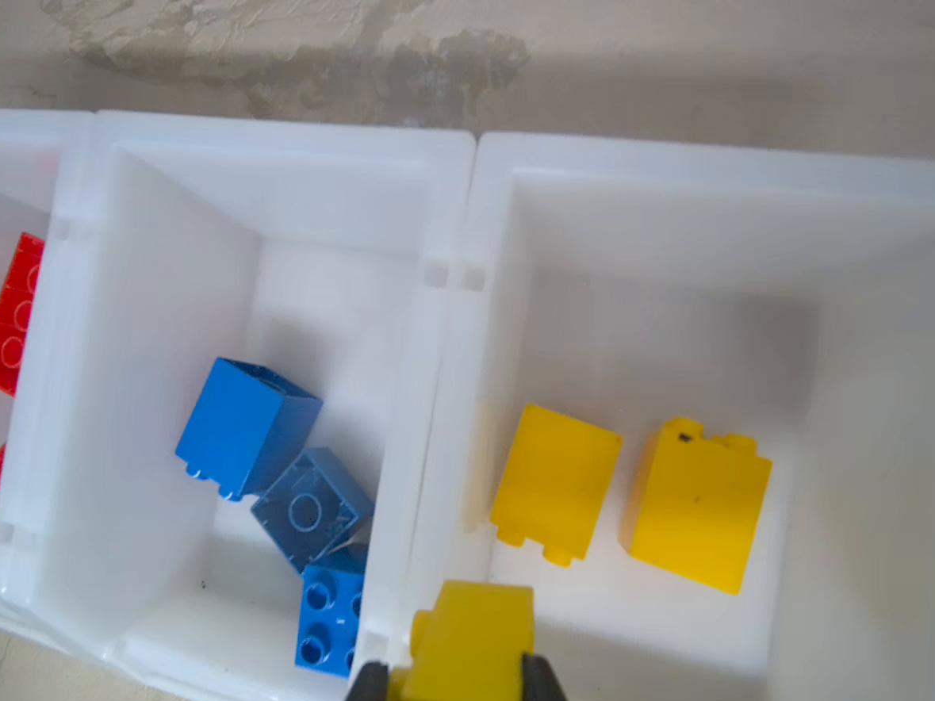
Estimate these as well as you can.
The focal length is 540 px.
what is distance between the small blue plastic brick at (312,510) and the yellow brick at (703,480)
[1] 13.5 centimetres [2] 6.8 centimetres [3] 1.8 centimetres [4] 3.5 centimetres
1
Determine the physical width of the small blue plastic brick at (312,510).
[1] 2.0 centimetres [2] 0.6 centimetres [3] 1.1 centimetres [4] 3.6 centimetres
4
